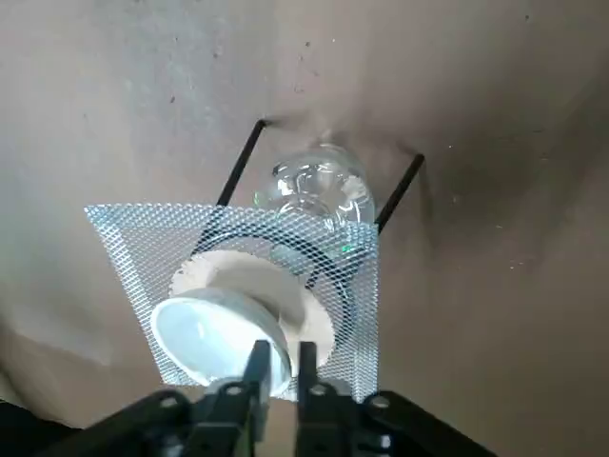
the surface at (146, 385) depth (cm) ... 53.9
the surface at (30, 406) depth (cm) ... 74.0
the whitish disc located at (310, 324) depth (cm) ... 16.5
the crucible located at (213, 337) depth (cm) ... 16.3
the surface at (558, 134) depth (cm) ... 21.0
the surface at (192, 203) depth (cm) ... 31.5
